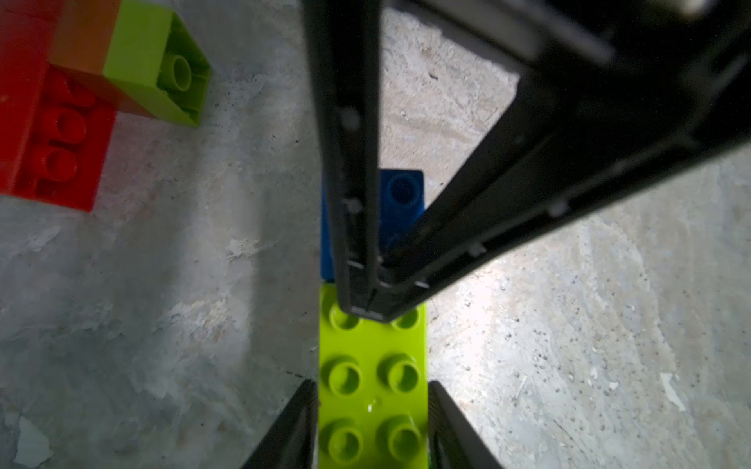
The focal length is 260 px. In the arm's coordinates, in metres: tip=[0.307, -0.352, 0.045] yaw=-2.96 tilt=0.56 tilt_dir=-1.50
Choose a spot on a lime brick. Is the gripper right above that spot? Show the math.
Lime brick: at (374, 402)
Where the gripper would land: (371, 388)
Offset right in the picture ≈ 0.000 m
Offset up in the picture ≈ 0.004 m
Picture right, in the arm's axes = (cos(yaw), sin(yaw)) = (cos(-2.96), sin(-2.96)) = (-0.984, -0.181)
Picture up, in the arm's axes = (-sin(yaw), cos(yaw)) = (0.181, -0.984)
Move = offset right × picture right + offset up × picture up = 0.000 × (-0.984, -0.181) + 0.004 × (0.181, -0.984) = (0.001, -0.004) m
New position = tip + move = (0.307, -0.352) + (0.001, -0.004) = (0.308, -0.356) m
Distance to move = √(0.001² + (-0.004)²) = 0.004 m
Lined up (within 0.02 m)? 0.004 < 0.02, so yes
